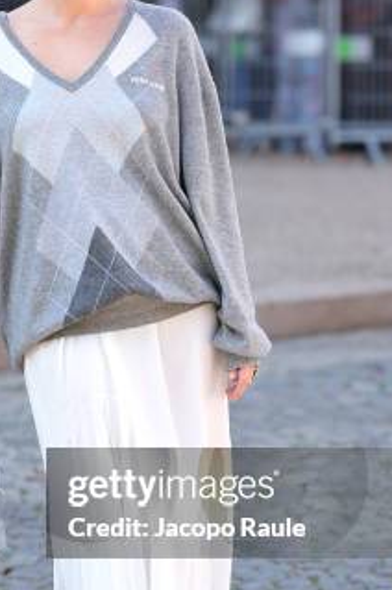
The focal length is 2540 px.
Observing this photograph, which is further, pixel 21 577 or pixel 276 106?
pixel 276 106

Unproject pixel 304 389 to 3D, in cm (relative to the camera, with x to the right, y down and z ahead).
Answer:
(40, 35, 946)

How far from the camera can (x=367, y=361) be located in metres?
10.2

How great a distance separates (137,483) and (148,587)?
7.7 inches

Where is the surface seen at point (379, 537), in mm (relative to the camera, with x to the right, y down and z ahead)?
(522, 688, 7209)

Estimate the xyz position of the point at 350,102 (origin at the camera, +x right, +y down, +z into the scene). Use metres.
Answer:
(1.02, -1.27, 16.82)

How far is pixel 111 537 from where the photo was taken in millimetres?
4752

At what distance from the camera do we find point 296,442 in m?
8.43

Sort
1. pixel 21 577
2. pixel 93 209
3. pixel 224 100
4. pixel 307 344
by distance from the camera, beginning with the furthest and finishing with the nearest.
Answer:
pixel 224 100
pixel 307 344
pixel 21 577
pixel 93 209

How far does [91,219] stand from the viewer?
185 inches

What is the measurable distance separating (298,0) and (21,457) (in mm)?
8841

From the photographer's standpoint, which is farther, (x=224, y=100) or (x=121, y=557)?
(x=224, y=100)

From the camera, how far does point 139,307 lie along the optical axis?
15.6 feet

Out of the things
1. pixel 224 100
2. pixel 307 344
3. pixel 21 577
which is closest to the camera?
pixel 21 577

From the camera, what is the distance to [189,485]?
4834mm

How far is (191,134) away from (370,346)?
5.84 metres

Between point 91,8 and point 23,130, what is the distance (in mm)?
283

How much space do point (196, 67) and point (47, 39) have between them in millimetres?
290

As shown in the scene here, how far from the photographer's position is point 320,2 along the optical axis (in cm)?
1659

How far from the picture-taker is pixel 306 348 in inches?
414

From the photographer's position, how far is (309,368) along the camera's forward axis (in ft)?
32.6

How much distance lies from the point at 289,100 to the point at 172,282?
12.1 metres

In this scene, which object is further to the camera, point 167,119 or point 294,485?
point 294,485
